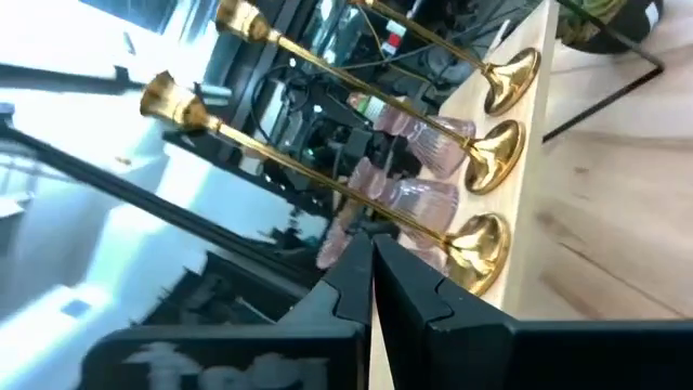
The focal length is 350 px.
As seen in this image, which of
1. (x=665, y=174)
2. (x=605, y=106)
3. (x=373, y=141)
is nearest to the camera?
(x=665, y=174)

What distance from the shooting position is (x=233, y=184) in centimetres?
310.3

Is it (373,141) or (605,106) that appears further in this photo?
(373,141)

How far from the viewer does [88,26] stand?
2.439 meters

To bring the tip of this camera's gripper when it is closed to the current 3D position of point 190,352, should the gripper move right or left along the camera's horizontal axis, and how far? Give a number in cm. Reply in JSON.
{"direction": "left", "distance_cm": 2.5}

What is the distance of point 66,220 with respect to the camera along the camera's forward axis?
2.786m

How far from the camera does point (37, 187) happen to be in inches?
100.29

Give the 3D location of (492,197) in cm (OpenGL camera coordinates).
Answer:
(11.2, -0.4, -26.7)

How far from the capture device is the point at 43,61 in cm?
233.4

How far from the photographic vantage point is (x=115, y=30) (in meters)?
2.600

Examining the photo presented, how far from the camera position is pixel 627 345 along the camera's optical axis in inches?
1.33

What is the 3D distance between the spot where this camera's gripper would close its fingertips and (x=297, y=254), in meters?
0.725

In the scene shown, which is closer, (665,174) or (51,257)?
(665,174)

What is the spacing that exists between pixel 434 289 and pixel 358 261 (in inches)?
0.82

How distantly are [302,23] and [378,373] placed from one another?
3.664m

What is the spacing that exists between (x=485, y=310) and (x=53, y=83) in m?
3.070

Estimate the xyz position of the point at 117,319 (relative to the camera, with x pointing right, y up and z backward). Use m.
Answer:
(-1.836, -1.022, -2.823)

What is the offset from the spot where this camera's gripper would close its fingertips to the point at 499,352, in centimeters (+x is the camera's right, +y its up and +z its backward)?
(0.6, 0.1, 7.2)

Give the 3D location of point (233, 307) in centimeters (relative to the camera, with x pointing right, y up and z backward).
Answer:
(-90.1, -92.5, -284.2)

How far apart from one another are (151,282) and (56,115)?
1.422m

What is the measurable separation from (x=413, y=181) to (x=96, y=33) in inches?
120.18

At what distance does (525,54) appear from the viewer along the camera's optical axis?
317 millimetres

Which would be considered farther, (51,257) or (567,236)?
(51,257)

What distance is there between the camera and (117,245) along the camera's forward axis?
115.55 inches

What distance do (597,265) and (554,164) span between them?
173 millimetres

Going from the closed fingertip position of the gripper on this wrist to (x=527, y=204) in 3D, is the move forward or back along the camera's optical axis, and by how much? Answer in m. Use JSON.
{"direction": "forward", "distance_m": 0.123}

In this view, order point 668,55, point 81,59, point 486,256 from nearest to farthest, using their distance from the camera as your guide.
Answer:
point 486,256 < point 668,55 < point 81,59
